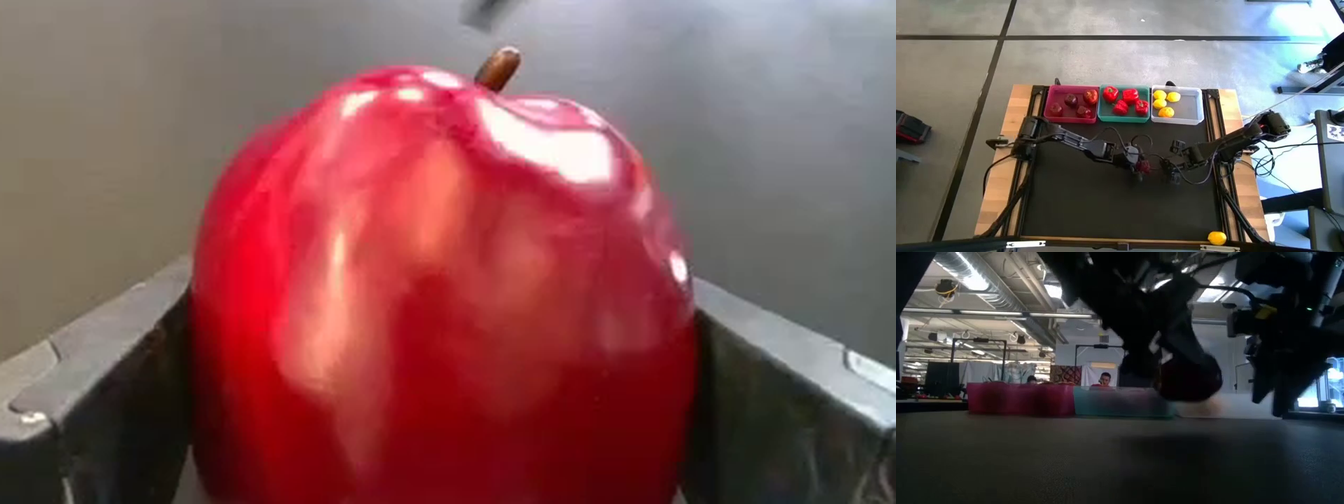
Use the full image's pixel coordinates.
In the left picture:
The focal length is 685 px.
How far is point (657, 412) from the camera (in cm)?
7.8
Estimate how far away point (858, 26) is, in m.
0.26
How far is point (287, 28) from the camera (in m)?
0.19
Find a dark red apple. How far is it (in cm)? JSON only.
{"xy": [446, 312], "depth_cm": 7.2}
